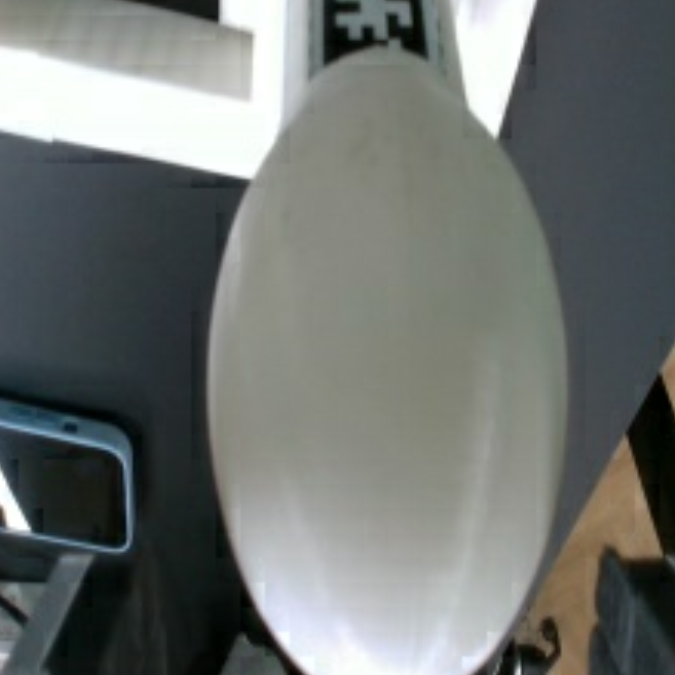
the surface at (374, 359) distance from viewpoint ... 6 cm.
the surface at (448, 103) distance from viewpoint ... 8 cm.
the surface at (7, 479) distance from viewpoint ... 33 cm.
